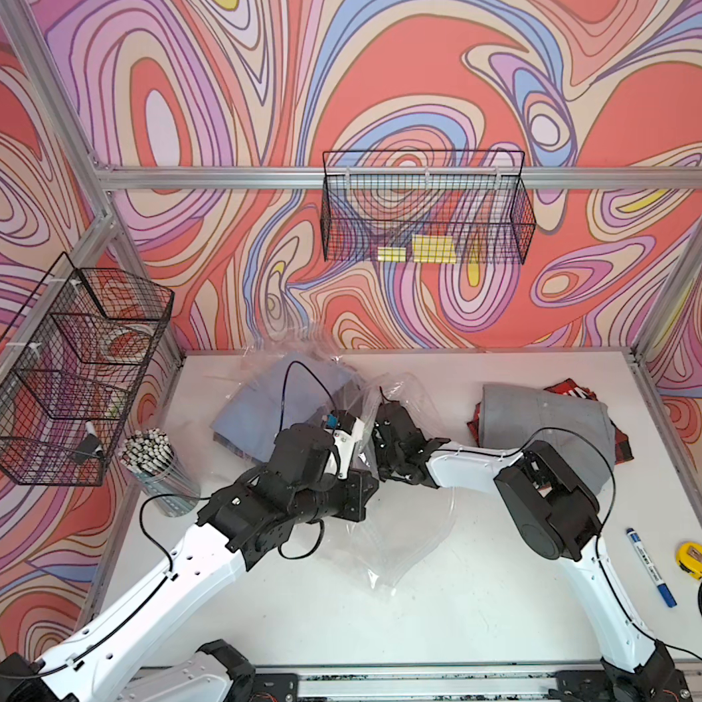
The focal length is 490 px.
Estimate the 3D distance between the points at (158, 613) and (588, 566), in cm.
49.5
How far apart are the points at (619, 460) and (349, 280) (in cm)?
69.9
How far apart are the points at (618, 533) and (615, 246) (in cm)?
60.5
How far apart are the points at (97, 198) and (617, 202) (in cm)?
101.7
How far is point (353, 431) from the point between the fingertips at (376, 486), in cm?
11.5
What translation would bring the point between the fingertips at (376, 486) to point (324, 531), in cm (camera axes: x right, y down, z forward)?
-6.9, 4.5, -9.0
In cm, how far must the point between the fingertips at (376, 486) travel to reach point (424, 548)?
16.3
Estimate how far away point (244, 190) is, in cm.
95.8
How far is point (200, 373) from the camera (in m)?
1.24
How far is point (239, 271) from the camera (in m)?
1.10
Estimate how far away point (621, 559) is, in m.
0.90
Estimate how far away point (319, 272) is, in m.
1.10
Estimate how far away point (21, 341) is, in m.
0.72
